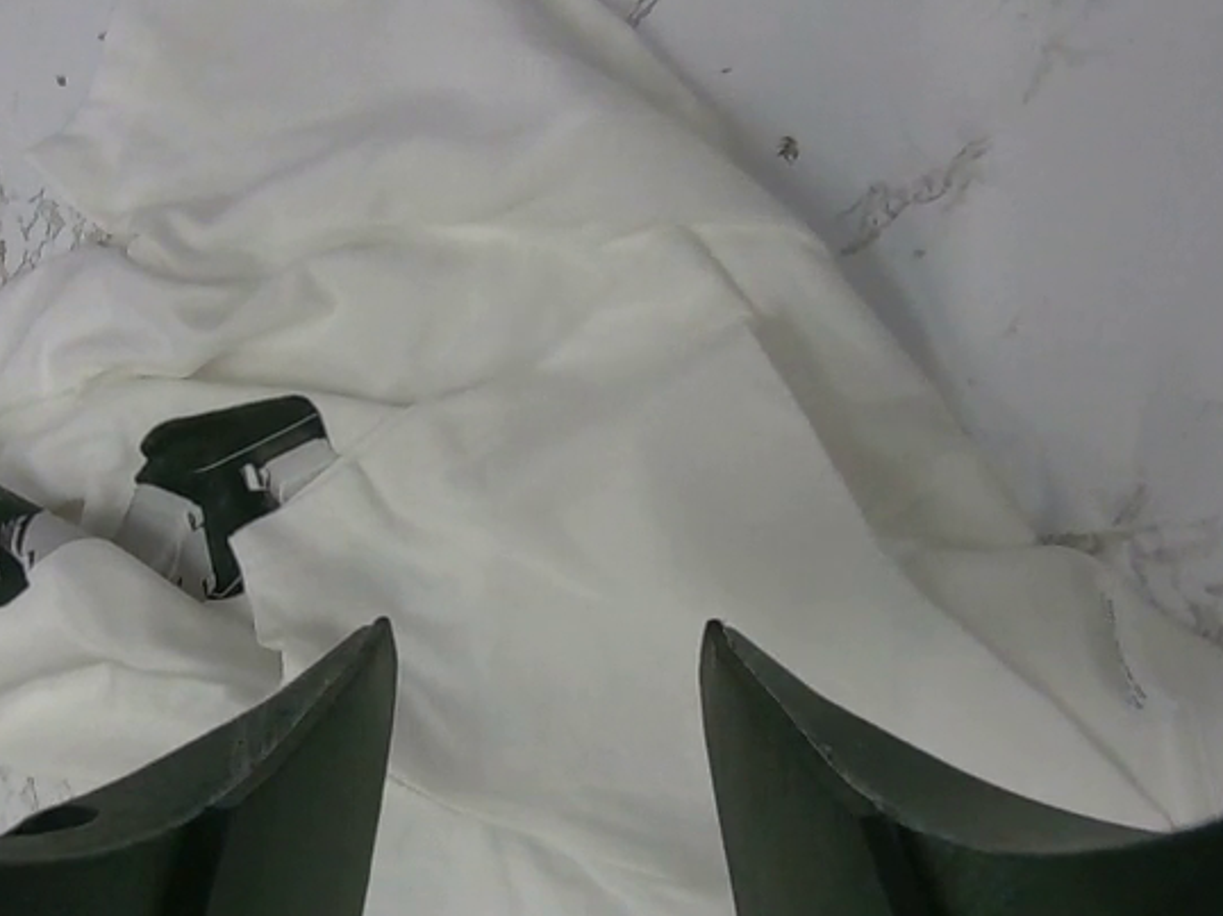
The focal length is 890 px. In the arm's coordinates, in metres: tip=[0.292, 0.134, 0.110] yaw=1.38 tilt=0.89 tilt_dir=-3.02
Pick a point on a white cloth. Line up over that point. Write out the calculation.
White cloth: pixel (428, 205)
Where the gripper would land: (677, 588)
Gap right in the picture ≈ -0.072 m
Gap up in the picture ≈ 0.109 m
Picture right, in the arm's axes = (cos(yaw), sin(yaw)) = (cos(1.38), sin(1.38)) = (0.190, 0.982)
Picture up, in the arm's axes = (-sin(yaw), cos(yaw)) = (-0.982, 0.190)
Move = gap right * picture right + gap up * picture up = -0.072 * (0.190, 0.982) + 0.109 * (-0.982, 0.190) = (-0.121, -0.050) m
Goal = tip + move = (0.292, 0.134) + (-0.121, -0.050) = (0.171, 0.084) m
Distance to move = sqrt((-0.121)^2 + (-0.050)^2) = 0.131 m
Lined up to begin with (within 0.02 m)? 0.131 >= 0.02, so no
